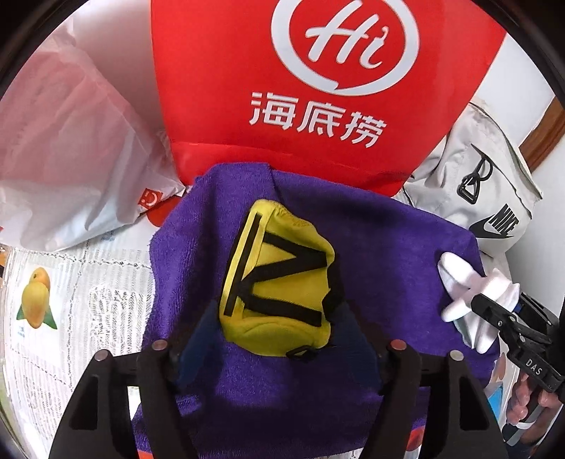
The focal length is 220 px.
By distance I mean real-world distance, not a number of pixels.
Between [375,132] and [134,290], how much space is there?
220 millimetres

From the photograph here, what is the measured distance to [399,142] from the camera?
138 millimetres

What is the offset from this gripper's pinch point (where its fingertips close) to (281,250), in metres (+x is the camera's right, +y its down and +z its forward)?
(0.002, -0.031, 0.020)

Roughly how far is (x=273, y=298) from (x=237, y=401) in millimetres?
81

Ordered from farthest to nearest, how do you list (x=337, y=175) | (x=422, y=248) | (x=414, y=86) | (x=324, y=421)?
(x=422, y=248) → (x=337, y=175) → (x=324, y=421) → (x=414, y=86)

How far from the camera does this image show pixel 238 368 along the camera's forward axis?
0.435ft

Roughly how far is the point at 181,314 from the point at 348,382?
134 millimetres

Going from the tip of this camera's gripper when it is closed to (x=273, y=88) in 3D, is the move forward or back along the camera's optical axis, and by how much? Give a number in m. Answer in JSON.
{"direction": "back", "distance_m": 0.023}

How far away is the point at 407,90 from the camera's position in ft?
0.31

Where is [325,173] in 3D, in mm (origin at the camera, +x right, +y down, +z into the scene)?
(39, -61, 175)

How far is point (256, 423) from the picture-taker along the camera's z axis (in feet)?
0.37

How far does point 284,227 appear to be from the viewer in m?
0.15

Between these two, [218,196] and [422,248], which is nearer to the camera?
[218,196]

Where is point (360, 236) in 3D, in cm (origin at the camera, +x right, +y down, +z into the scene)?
(7.8, -0.9, 19.8)

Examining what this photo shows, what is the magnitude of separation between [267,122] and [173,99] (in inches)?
2.70

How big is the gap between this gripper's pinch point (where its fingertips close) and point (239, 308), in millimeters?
24

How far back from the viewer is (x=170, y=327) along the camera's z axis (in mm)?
107

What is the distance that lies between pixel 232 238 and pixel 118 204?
0.328 feet

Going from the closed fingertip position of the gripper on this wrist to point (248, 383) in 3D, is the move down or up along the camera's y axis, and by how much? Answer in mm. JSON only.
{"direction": "down", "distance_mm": 62}

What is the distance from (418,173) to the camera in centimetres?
22.0

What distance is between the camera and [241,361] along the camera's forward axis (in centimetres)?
13.5

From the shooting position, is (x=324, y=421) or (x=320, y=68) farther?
(x=324, y=421)

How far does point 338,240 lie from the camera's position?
191mm

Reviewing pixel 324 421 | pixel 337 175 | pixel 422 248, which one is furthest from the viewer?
pixel 422 248

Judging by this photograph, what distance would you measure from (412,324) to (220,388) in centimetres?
17.9

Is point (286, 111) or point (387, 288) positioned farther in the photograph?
point (387, 288)

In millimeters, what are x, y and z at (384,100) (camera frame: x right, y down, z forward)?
(69, -95, 107)
